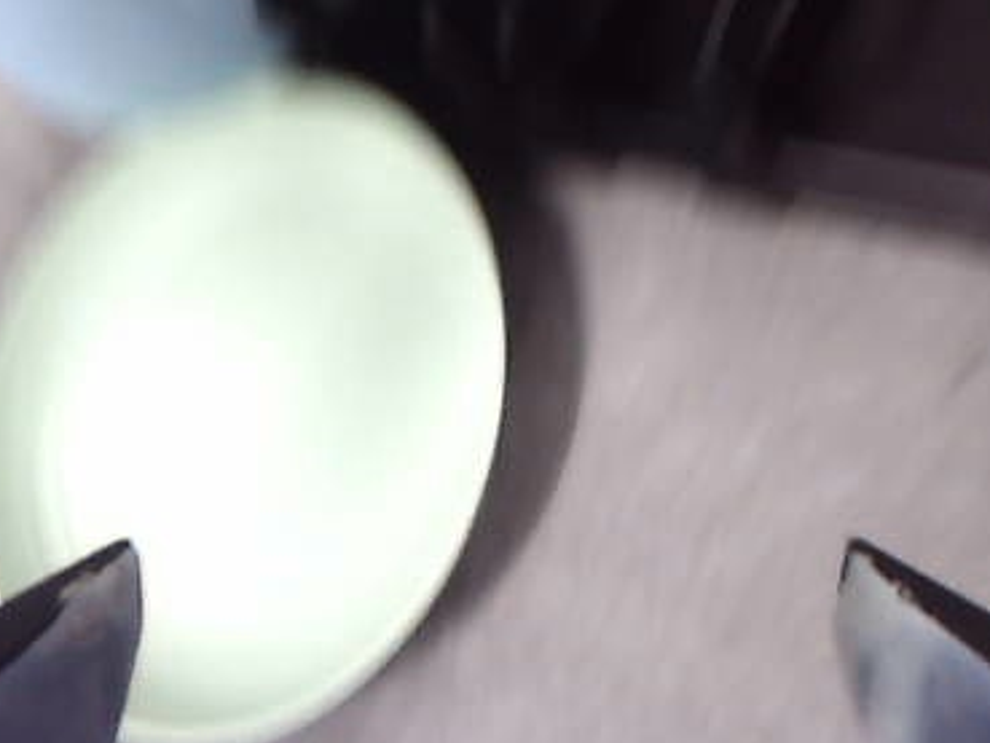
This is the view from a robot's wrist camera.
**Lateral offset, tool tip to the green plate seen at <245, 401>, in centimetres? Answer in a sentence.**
The left/right gap between the gripper fingers and the green plate seen at <245, 401> measures 7.9 centimetres left.

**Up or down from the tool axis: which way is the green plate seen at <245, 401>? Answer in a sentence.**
In gripper coordinates, the vertical direction toward the green plate seen at <245, 401> is down.

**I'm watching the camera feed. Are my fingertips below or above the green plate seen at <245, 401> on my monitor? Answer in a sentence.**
The fingertips appear below the green plate seen at <245, 401> in the image.

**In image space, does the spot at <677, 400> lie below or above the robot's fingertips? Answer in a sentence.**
In the frame, the spot at <677, 400> is above the robot's fingertips.

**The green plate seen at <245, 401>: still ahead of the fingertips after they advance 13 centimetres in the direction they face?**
yep

